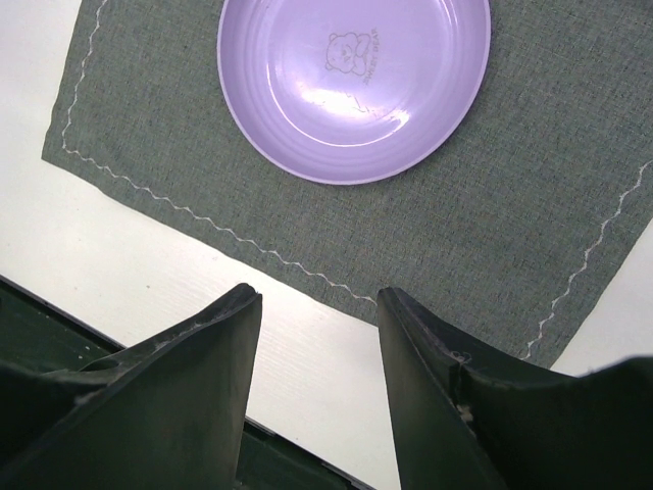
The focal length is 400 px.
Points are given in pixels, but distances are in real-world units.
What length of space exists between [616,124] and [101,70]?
0.423 metres

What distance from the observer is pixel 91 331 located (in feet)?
1.342

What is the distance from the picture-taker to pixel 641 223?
11.21 inches

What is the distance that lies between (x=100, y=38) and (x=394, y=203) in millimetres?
300

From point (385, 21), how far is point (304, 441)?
36.4 cm

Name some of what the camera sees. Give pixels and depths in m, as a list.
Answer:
- purple plate [352,113]: 0.314 m

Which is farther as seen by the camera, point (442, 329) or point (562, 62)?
point (562, 62)

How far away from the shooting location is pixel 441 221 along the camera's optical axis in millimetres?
315

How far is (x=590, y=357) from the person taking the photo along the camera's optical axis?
12.02 inches

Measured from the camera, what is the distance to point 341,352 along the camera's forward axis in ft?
1.143

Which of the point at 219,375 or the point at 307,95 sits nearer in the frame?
the point at 219,375

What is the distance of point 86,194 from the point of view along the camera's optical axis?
38.2 cm

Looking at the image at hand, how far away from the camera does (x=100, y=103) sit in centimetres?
36.5

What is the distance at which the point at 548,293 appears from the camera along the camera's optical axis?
0.305 m

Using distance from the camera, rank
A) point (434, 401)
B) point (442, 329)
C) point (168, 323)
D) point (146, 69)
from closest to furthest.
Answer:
point (434, 401), point (442, 329), point (146, 69), point (168, 323)

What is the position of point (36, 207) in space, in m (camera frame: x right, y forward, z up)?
(-0.288, 0.396, 0.034)

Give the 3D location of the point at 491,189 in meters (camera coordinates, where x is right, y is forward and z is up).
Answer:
(0.127, 0.304, 0.040)

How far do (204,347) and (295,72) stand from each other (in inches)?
11.10
